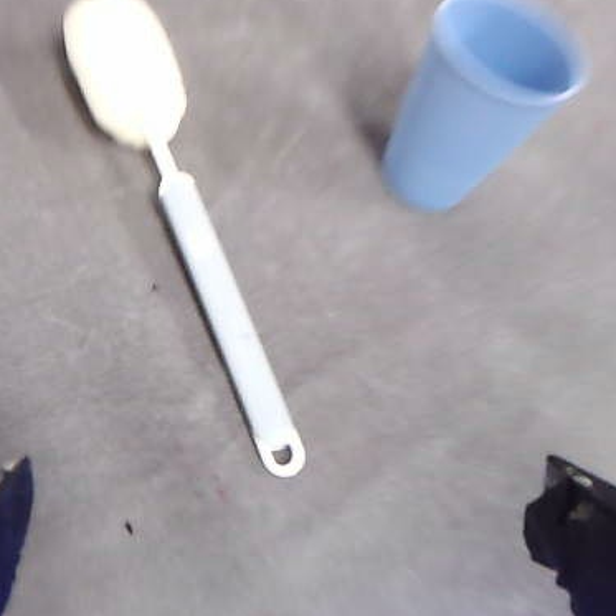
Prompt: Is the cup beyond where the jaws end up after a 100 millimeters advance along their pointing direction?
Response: yes

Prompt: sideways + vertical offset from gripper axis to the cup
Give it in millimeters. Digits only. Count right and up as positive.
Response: 119, 64

